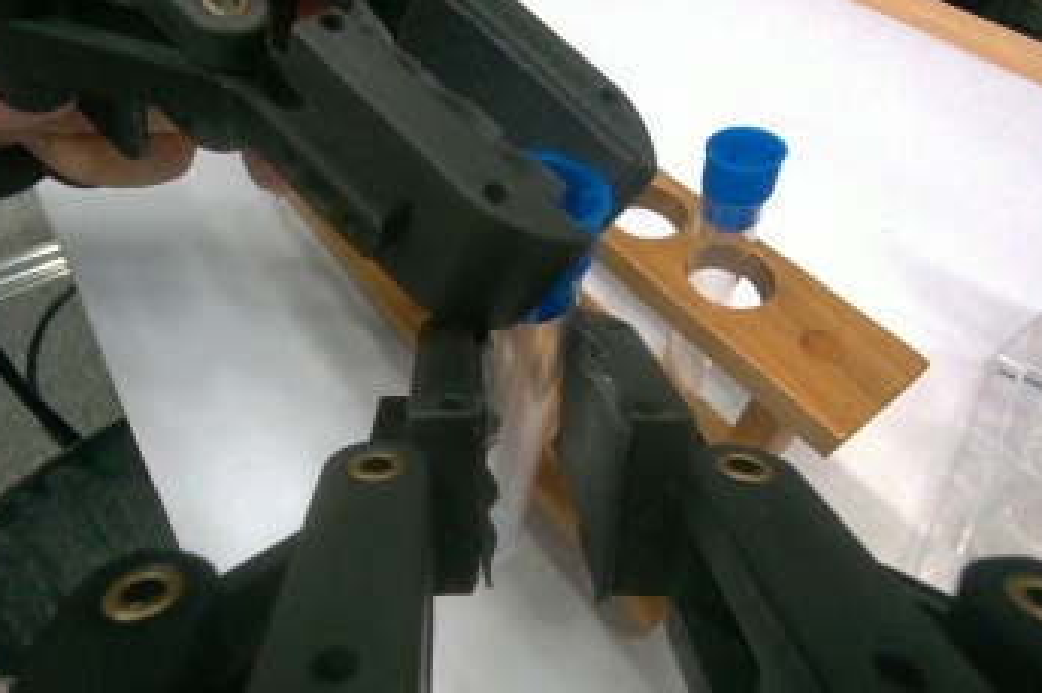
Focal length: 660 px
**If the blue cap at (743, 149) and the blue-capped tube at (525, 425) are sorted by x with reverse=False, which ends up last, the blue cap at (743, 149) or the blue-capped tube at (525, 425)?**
the blue cap

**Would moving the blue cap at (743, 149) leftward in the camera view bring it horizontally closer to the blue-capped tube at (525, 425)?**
yes

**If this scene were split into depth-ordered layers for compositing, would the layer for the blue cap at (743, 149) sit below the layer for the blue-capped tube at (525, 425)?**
yes

